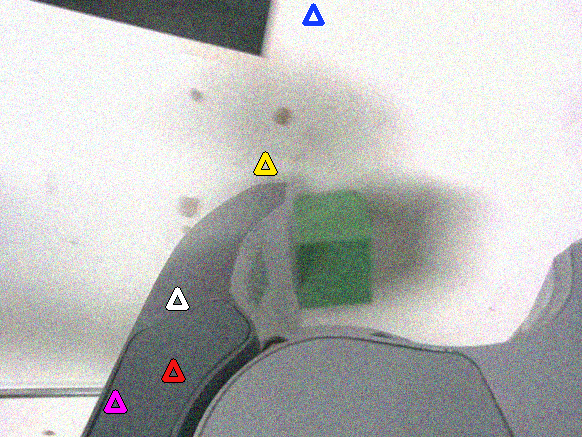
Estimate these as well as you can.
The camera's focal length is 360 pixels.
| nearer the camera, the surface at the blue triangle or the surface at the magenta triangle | surface at the magenta triangle |
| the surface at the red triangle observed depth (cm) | 6.4 |
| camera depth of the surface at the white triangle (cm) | 7.7 |
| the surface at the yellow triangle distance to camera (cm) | 16.2 |
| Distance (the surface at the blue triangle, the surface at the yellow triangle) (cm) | 6.3 |
